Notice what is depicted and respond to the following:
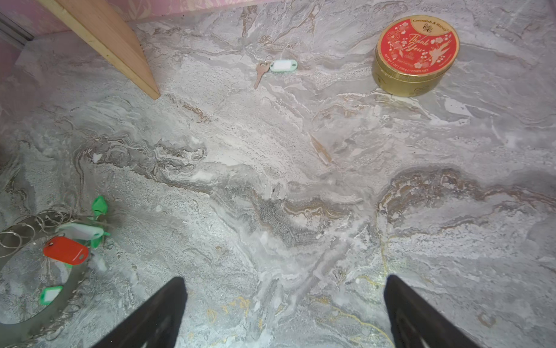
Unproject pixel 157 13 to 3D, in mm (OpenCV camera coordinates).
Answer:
(-289, -359, 488)

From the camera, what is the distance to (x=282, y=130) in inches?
12.41

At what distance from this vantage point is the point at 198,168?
328 millimetres

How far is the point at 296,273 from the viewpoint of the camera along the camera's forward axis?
25.3cm

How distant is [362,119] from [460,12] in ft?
0.756

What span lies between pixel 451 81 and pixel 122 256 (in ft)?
1.760

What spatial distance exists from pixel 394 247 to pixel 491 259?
3.80 inches

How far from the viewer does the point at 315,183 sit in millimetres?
281

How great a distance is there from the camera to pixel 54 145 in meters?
0.416

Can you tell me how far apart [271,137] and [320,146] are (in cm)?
7.6

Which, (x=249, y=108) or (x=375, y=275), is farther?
(x=249, y=108)

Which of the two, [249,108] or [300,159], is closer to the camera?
[300,159]

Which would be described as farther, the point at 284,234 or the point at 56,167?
the point at 56,167

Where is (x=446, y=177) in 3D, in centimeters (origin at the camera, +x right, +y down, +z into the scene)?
(20.9, 0.4, 24.7)

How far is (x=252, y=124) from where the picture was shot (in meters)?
0.330

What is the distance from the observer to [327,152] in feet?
0.950

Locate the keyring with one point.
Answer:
[75,277]

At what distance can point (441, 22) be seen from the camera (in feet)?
0.870
